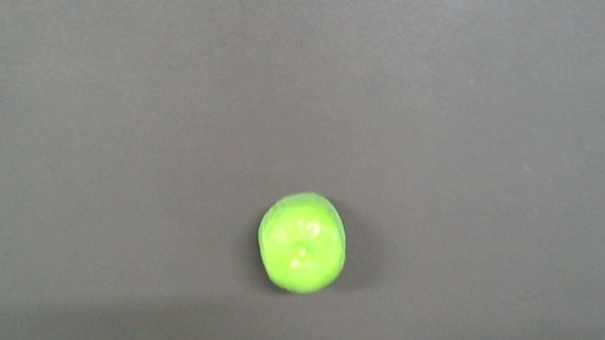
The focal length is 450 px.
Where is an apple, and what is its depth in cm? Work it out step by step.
Position in the image: (301, 242)
Edge pixels: (291, 196), (314, 291)
Apparent size = sqrt((314 - 291)**2 + (291 - 196)**2) = 98 px
Physical size ~ 7.6 cm
Depth = focal length * physical size / apparent size = 450 * 7.6 / 98 = 34.9 cm
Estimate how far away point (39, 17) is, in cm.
37.3
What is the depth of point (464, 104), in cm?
37.6
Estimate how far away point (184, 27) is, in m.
0.37
